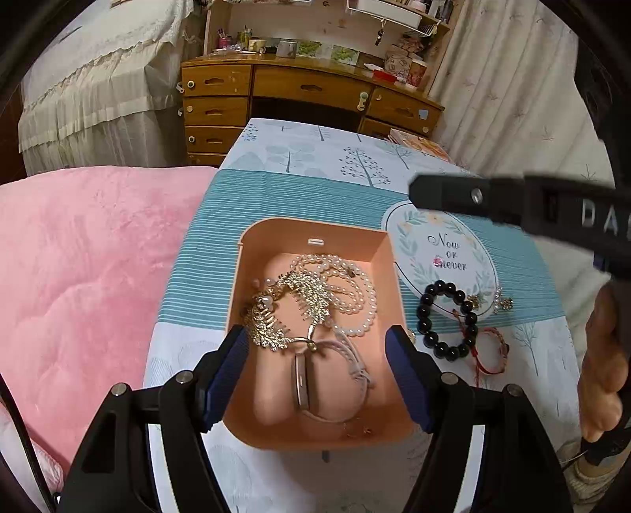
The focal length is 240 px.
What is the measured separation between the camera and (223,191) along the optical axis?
0.922 feet

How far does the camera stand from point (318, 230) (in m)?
0.213

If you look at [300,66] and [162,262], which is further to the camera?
[300,66]

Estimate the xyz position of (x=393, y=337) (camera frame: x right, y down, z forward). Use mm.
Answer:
(36, 31, 102)

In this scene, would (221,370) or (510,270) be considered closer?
(221,370)

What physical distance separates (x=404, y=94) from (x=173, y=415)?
3.752 ft

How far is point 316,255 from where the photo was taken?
0.782 ft

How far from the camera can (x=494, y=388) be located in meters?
0.190

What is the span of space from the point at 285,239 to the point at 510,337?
31.1cm

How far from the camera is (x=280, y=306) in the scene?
0.207 m

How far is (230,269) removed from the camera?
0.725 ft

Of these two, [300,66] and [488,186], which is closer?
[488,186]

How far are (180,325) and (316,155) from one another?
0.323 meters

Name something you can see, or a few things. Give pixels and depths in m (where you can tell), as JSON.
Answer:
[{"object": "pink blanket", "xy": [79, 277]}, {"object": "pearl necklace", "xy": [355, 299]}, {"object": "round lid", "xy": [433, 244], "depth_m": 0.298}, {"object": "black bead bracelet", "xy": [424, 311]}, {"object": "pink open box", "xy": [312, 228], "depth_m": 0.211}, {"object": "wooden desk", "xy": [308, 83], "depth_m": 0.776}]

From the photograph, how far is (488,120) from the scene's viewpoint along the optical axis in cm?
60.5

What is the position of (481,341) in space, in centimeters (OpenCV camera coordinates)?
(19.4, 8.5, 22.3)

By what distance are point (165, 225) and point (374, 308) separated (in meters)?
0.387

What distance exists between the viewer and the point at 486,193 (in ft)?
0.240
